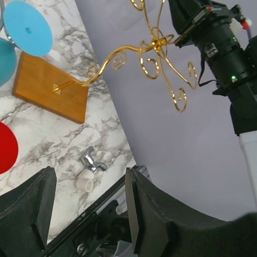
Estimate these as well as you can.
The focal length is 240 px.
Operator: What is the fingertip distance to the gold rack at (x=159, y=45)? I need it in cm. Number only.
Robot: 34.8
